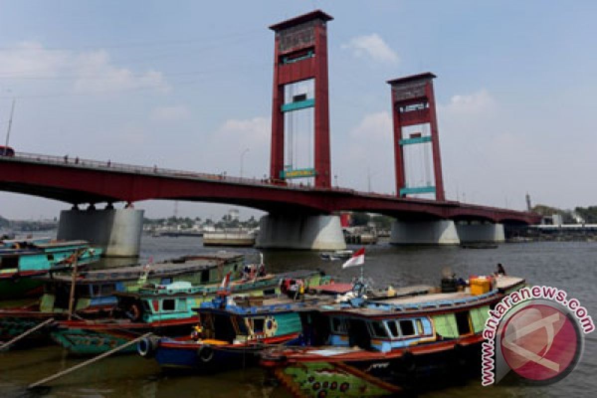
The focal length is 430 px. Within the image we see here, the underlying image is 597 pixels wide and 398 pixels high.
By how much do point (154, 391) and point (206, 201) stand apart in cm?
5870

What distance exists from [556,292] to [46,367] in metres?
15.9

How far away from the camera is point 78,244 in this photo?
113 ft

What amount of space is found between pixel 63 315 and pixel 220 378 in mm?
7975

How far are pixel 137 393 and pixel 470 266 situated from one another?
47.1 meters

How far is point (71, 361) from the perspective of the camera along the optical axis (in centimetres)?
1562

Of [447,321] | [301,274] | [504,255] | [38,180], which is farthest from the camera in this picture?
[504,255]

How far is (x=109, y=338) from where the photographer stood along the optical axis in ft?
51.9

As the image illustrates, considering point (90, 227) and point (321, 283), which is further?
point (90, 227)

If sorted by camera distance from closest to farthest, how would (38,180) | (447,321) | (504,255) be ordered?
1. (447,321)
2. (38,180)
3. (504,255)

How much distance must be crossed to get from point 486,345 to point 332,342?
4.65m

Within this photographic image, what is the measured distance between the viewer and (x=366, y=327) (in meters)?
13.2

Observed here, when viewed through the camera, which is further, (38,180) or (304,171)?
(304,171)

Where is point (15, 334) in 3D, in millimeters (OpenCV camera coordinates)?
(-11096, 5309, 16891)

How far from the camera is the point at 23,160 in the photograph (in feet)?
146

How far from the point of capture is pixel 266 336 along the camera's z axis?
14695 millimetres

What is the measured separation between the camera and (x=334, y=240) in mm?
77062

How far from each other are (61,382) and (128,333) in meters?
2.70

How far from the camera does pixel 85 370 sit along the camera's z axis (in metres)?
14.9

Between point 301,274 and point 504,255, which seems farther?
point 504,255

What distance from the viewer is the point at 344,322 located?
1363cm

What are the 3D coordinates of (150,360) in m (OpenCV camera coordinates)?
(-5.38, 5.88, 15.67)

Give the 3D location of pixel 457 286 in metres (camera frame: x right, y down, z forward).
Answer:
(6.65, 3.67, 18.05)
